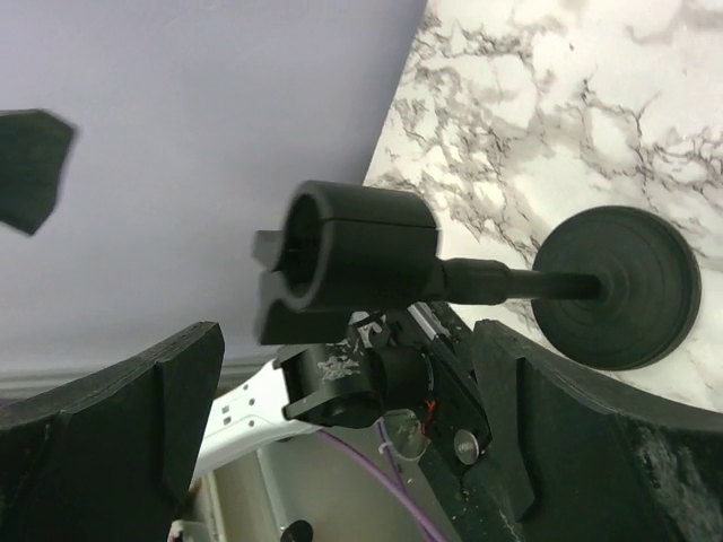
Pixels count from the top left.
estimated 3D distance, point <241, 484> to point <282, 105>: 0.785 metres
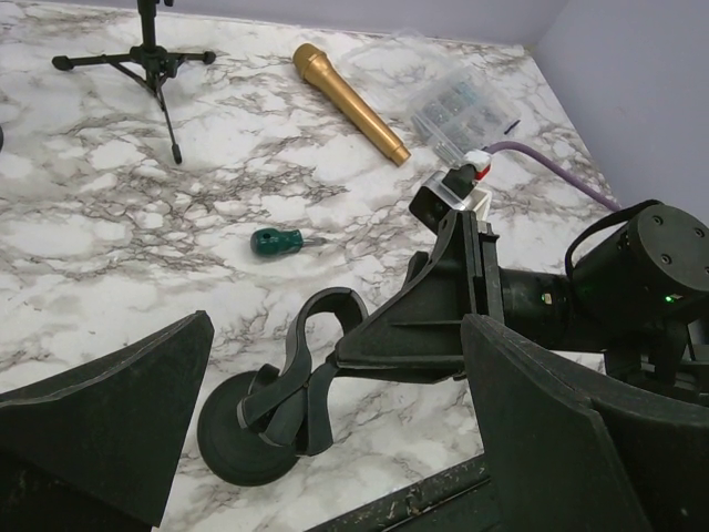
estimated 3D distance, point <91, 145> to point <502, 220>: 0.580 metres
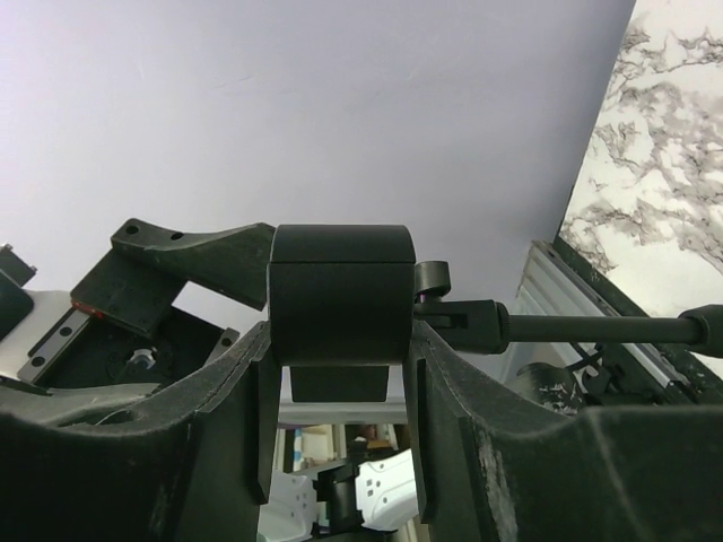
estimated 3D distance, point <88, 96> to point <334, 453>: 2.090 metres
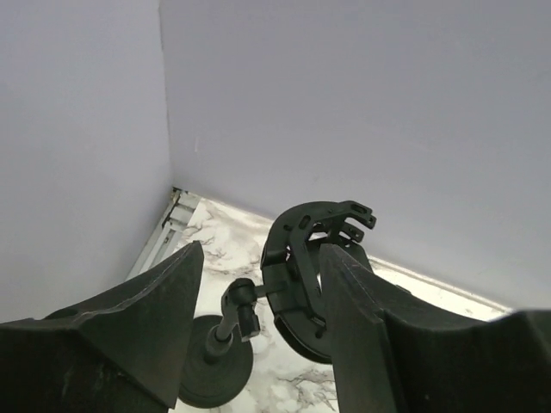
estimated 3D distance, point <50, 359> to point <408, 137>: 0.380 metres
